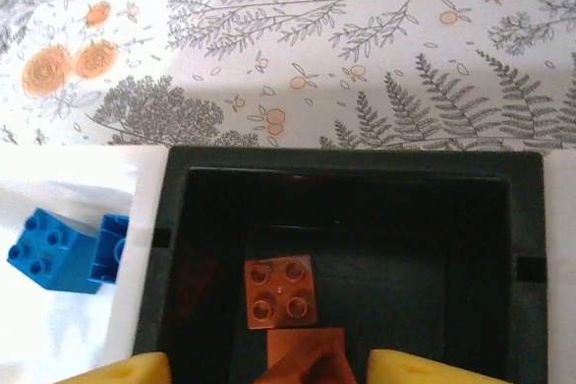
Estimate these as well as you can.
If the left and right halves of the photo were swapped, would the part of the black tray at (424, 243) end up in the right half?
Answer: No.
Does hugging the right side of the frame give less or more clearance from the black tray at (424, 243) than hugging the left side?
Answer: Less.
